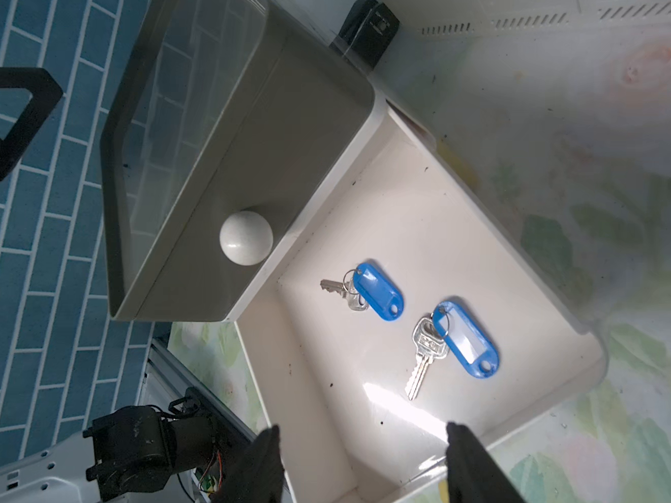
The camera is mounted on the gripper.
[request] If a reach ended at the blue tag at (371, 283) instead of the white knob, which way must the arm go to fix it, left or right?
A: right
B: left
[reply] B
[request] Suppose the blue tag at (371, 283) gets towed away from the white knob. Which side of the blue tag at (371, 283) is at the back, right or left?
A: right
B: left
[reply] B
